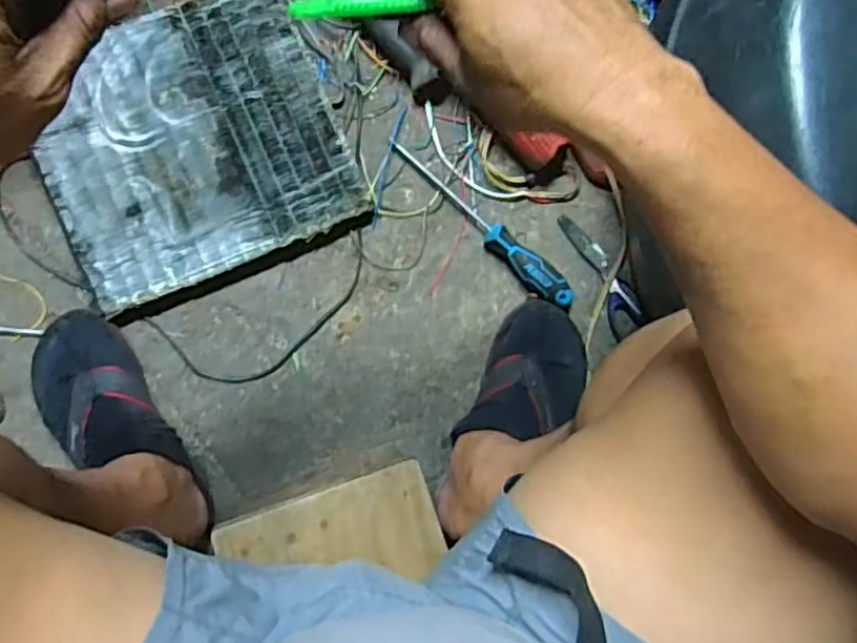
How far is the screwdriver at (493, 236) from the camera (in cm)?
76.7
